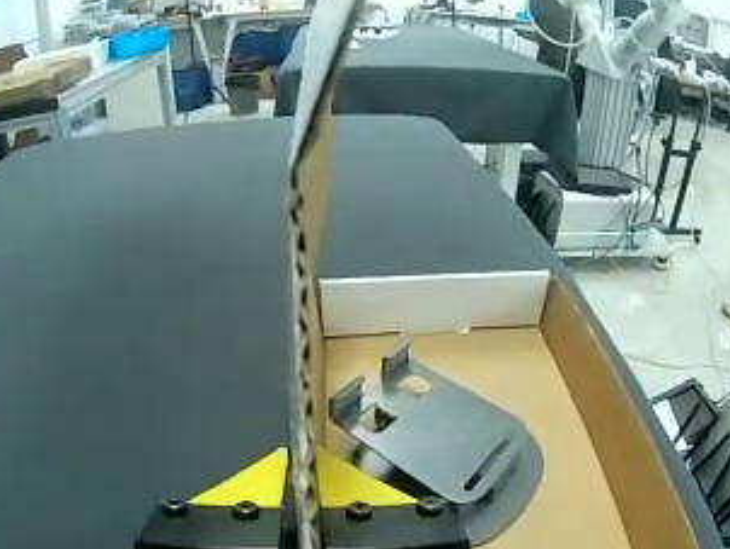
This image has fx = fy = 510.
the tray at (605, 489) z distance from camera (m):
0.21
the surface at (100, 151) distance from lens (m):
0.65
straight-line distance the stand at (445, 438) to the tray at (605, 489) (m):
0.09
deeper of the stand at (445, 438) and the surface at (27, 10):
surface at (27, 10)
